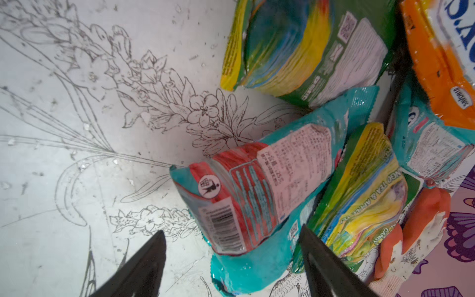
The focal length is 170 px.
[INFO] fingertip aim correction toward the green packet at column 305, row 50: 4 cm to the right, 9 cm up
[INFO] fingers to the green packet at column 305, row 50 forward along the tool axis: 4 cm
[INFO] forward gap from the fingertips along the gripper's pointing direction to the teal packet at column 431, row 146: 10 cm
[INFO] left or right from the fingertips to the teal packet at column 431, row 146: Right
